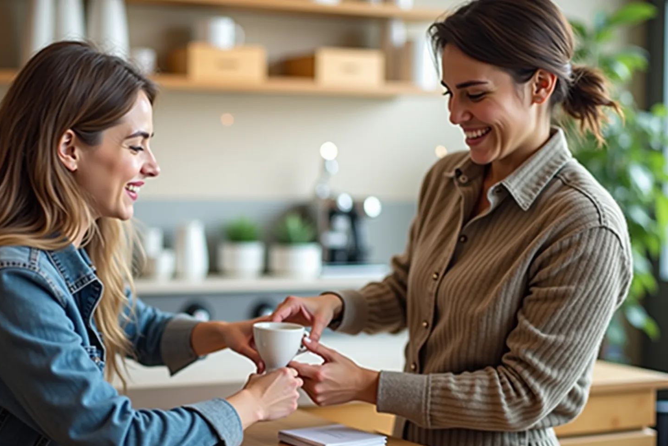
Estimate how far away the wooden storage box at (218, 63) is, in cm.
355.1
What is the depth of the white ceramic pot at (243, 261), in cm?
367.6
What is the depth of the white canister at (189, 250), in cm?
355.7
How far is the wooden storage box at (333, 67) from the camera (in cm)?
372.3
